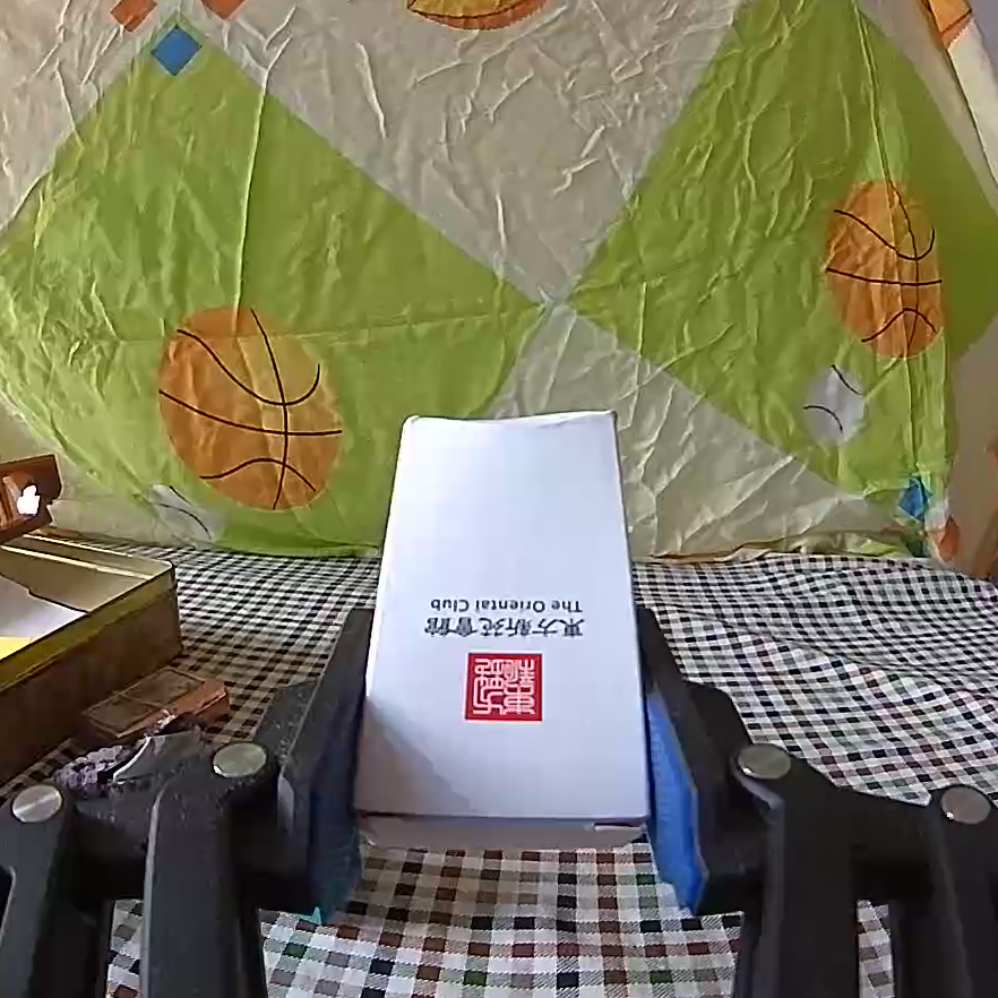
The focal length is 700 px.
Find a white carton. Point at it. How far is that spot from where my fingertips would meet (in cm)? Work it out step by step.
Where the fingertips would meet: at (501, 639), depth ≈ 12.9 cm
White carton: at (502, 717), depth ≈ 9.2 cm
Forward = object depth - fingertip depth = 9.2 - 12.9 = -3.7 cm
Right of the fingertips ≈ 0.0 cm
Down from the fingertips ≈ 0.1 cm
Distance = √(forward² + right² + down²) = √((-3.7)² + 0.0² + 0.1²) = 3.7 cm
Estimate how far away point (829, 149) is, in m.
0.53
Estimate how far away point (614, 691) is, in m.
0.09
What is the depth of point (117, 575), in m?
0.39
